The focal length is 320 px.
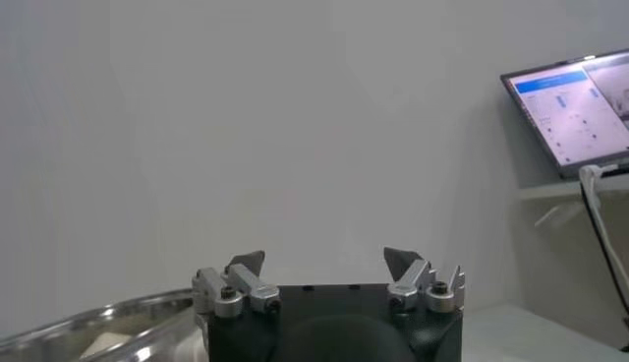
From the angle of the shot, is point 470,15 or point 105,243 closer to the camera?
point 105,243

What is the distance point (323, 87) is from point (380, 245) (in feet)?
1.185

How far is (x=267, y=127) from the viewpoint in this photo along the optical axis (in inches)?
27.25

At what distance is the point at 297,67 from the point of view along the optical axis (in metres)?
0.707

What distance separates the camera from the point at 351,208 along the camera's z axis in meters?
0.686

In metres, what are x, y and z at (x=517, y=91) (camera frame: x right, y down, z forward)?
(0.427, -0.201, 0.682)

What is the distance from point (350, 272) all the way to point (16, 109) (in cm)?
78.0

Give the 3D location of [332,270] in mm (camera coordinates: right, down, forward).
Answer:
(33, 172, 671)

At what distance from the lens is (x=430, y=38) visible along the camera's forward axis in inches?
28.76

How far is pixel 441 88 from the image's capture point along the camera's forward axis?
72.2cm

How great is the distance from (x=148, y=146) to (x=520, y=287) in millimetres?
846

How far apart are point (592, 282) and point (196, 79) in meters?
0.959

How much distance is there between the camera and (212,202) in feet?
2.234

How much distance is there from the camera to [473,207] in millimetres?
700

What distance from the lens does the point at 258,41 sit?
0.704 metres

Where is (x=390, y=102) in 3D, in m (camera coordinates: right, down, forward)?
(0.163, -0.184, 0.712)

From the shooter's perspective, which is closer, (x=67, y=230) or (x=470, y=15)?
(x=67, y=230)

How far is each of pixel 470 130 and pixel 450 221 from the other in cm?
20.9

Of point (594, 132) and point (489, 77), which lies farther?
point (489, 77)

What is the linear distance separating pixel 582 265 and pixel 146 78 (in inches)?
40.27

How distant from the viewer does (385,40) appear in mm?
724
